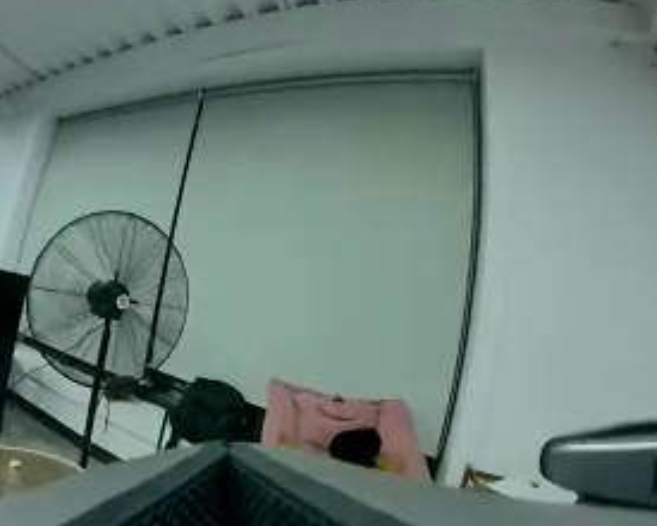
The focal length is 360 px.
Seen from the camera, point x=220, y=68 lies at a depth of seven feet.
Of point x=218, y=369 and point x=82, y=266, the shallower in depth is point x=82, y=266.
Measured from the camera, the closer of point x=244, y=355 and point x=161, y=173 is point x=244, y=355.
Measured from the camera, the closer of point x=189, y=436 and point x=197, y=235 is point x=189, y=436.
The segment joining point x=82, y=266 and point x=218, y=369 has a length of three feet.
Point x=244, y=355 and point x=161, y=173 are five feet apart.
